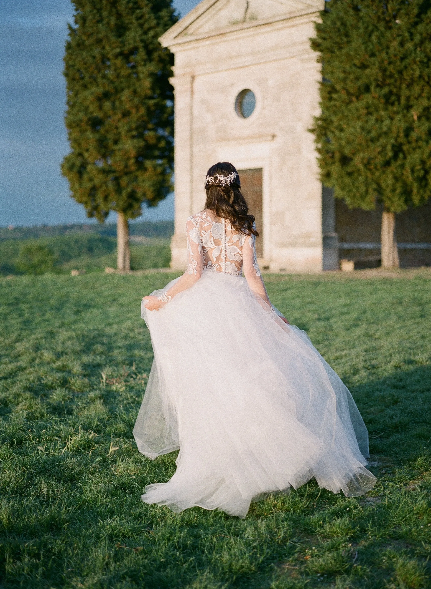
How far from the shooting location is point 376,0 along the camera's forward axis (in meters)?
14.5

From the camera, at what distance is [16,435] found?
4320mm

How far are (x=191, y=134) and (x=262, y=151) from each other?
3.08 metres

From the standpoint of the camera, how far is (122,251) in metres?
21.2

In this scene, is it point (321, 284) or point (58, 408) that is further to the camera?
point (321, 284)

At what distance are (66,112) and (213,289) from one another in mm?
19485

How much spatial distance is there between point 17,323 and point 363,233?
14.4 m

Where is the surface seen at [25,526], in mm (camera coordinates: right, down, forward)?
(-1112, 1357, 2963)

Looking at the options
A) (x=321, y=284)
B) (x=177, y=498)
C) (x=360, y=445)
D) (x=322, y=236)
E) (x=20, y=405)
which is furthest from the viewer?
(x=322, y=236)

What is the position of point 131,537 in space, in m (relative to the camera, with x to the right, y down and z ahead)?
(-0.48, 1.39, 2.89)

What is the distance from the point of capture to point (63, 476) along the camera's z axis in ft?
12.0

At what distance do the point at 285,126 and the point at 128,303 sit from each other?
9.63 metres

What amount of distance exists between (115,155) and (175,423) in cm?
1751

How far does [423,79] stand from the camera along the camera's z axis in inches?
560

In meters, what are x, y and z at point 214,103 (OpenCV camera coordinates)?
(-0.05, -7.18, 19.06)

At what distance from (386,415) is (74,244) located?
6489cm

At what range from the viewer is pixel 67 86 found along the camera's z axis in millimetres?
20562

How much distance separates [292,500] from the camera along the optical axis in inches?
128

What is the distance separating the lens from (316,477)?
11.1 feet

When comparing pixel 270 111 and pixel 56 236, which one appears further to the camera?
pixel 56 236

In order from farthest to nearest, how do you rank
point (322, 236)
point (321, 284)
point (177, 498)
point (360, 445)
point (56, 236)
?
1. point (56, 236)
2. point (322, 236)
3. point (321, 284)
4. point (360, 445)
5. point (177, 498)

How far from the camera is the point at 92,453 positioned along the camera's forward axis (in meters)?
4.08

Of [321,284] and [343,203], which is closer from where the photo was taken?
[321,284]
